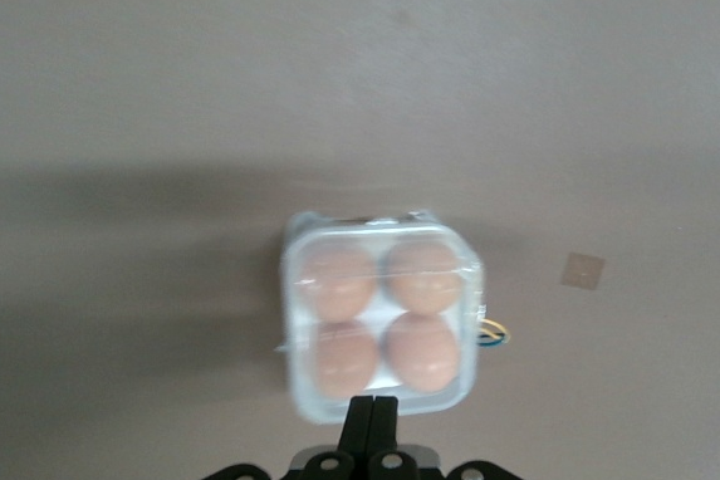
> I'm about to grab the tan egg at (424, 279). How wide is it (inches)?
1.5 inches
